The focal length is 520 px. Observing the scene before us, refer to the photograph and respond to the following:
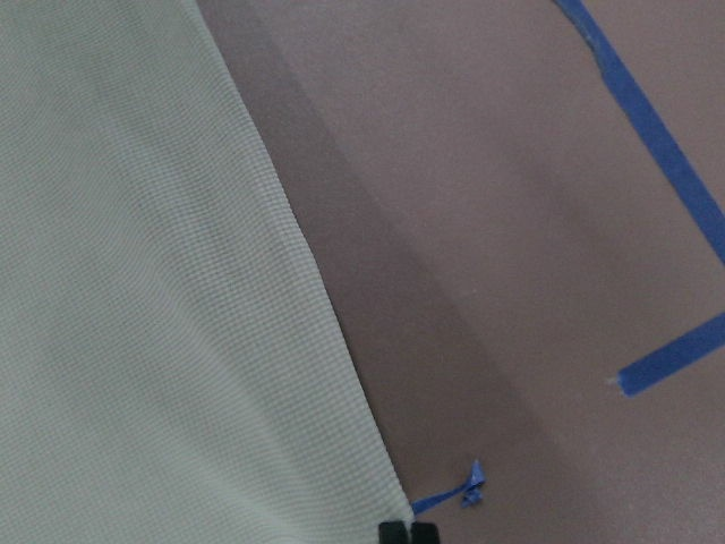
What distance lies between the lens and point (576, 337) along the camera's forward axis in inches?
7.65

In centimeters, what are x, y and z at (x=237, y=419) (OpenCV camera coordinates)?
(-4.5, 5.4, 18.8)

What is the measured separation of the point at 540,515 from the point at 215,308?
140mm

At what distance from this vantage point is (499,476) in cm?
19.3

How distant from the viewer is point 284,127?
21.2cm

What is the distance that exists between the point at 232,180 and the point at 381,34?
8.4cm

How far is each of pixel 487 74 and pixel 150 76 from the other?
138mm

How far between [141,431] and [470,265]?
0.463ft

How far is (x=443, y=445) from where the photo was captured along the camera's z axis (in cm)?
19.6

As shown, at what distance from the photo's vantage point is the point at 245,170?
7.82 inches

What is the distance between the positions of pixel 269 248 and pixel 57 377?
0.103 metres

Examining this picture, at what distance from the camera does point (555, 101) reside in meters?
0.202

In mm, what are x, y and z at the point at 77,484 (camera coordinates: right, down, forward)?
(-110, 82, 201)

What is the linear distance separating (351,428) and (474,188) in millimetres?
101

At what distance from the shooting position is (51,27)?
22.2 centimetres

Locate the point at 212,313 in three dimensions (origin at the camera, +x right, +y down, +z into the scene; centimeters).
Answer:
(-5.6, 1.6, 19.2)

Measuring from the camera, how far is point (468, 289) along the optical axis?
0.200m

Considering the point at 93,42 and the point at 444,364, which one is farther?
the point at 93,42

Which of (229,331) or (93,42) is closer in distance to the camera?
(229,331)

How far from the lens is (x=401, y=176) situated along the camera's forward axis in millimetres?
206

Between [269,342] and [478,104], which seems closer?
[269,342]
